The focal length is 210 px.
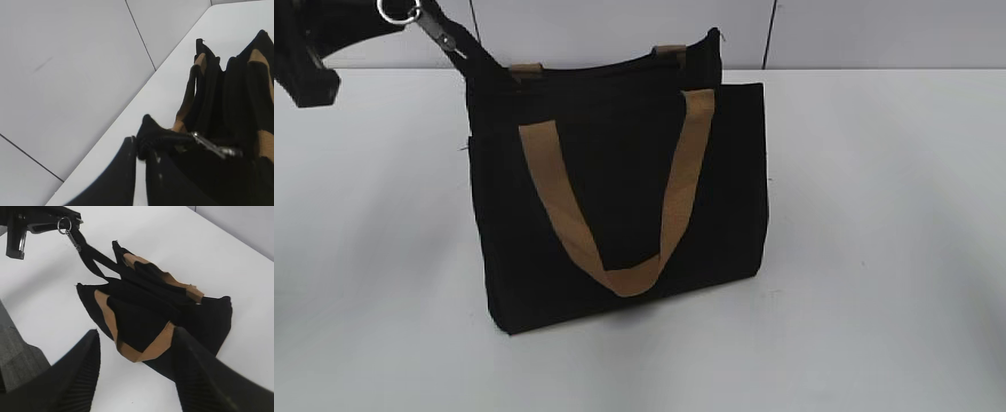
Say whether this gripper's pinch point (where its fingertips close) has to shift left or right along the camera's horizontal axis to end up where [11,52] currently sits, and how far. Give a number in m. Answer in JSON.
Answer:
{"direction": "left", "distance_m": 0.202}

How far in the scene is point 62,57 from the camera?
0.405m

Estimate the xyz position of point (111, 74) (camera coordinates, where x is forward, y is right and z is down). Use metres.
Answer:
(0.511, -0.062, -0.052)

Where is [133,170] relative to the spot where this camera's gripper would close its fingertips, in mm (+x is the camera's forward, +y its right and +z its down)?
(-35, -4, -6)

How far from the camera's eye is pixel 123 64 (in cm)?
53.2

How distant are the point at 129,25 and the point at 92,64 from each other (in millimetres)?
136

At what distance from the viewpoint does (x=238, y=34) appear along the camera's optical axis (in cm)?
50.2

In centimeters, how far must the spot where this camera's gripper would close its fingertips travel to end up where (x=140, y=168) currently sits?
26.5

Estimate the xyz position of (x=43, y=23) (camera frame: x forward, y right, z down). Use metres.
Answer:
(0.362, -0.160, -0.123)

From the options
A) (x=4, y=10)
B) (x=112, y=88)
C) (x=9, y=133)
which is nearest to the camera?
(x=4, y=10)

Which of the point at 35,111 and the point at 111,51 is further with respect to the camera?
the point at 111,51

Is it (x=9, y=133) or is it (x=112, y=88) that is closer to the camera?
(x=9, y=133)

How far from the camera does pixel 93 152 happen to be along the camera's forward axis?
1.408 ft

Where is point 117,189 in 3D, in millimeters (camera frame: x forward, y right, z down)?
(70, -7, 31)

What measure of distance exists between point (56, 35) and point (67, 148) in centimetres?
24.0

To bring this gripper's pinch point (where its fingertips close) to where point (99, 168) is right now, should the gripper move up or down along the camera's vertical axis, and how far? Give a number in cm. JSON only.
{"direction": "down", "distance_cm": 10.1}

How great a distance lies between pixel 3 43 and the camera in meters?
0.326

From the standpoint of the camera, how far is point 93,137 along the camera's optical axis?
1.501 ft

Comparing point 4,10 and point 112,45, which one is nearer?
point 4,10

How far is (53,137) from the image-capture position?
17.28 inches

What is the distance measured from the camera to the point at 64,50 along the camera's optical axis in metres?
0.405

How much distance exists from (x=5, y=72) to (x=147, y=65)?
0.330 meters

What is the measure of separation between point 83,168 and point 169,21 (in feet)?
1.509

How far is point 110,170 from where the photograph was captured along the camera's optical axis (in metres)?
0.083

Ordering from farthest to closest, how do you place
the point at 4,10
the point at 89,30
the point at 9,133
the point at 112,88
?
the point at 112,88, the point at 89,30, the point at 9,133, the point at 4,10

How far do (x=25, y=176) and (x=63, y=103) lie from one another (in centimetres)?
15.9

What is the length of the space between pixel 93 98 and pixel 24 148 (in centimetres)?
16.9
